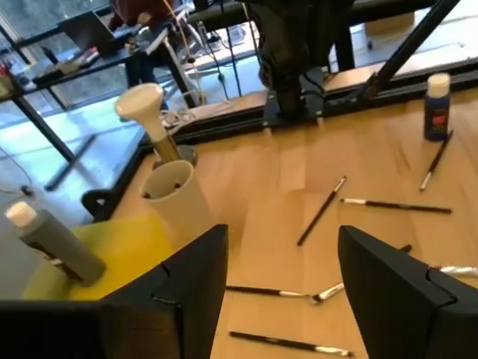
Horizontally, the beige cup located at (180, 195) is offset from the gripper to the left.
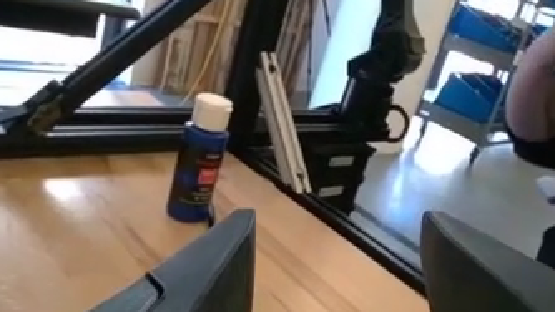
Horizontally, the small bottle located at (203, 148) is offset from the gripper to the left.
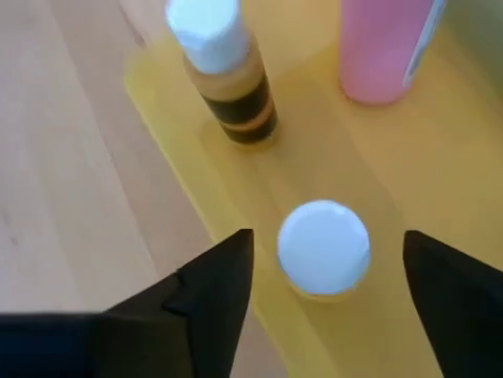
Horizontally, the tall pink bottle located at (389, 26) is offset from the gripper to the right.
